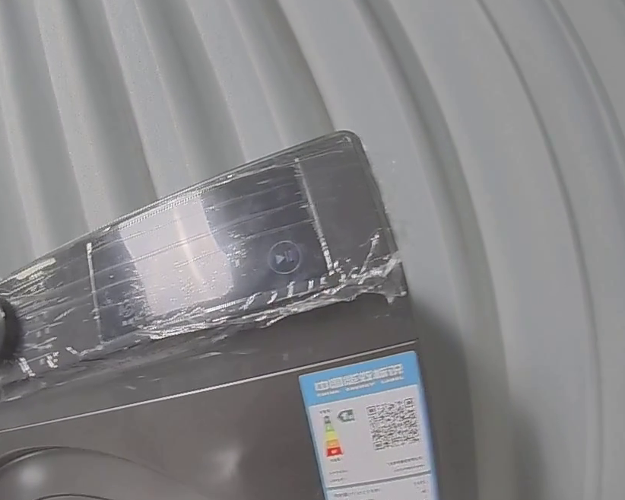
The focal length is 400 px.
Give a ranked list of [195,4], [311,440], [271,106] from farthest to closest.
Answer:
1. [195,4]
2. [271,106]
3. [311,440]

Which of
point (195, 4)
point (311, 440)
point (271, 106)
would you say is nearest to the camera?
point (311, 440)

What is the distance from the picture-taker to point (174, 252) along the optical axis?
9.25 inches

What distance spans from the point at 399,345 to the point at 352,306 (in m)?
0.034

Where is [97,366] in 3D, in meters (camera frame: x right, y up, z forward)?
(-0.141, -0.073, 0.228)

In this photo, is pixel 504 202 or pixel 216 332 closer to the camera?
pixel 216 332

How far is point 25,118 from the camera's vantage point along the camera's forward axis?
33.14 inches

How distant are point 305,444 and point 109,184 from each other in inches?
30.11

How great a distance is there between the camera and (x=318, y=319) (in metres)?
0.222

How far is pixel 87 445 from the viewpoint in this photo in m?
0.230

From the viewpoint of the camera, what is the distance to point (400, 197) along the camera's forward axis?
78.7cm

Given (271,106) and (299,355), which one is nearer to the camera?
(299,355)

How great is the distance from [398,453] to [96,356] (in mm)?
201

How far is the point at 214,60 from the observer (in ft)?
2.825

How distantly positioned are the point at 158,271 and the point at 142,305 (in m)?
0.024

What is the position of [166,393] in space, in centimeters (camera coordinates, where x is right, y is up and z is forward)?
(-9.0, -8.9, 22.6)

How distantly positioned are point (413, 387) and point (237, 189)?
0.498ft

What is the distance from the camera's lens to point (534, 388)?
2.497ft

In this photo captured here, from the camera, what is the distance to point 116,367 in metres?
0.228

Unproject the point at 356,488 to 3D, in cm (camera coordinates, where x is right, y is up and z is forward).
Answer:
(3.3, -13.8, 21.2)

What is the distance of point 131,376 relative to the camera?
0.746ft

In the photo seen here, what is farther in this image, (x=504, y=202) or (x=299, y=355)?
(x=504, y=202)

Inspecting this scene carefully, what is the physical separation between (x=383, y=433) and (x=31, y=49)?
1.236 meters
